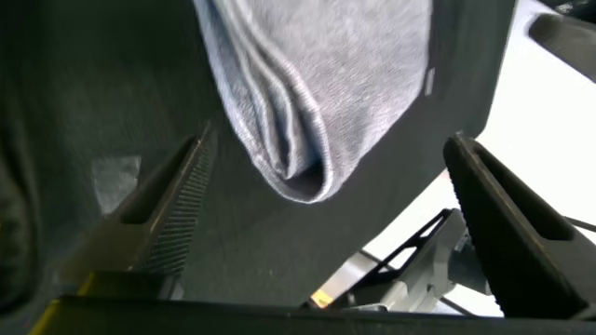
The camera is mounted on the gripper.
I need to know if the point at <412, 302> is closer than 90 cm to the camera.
yes
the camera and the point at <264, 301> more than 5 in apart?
yes
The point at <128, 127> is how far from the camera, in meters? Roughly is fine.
0.14 m
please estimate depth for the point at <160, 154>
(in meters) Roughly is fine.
0.15 m
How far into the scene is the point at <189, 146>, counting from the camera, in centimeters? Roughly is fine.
11 cm
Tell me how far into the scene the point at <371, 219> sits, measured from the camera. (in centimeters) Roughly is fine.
35 cm
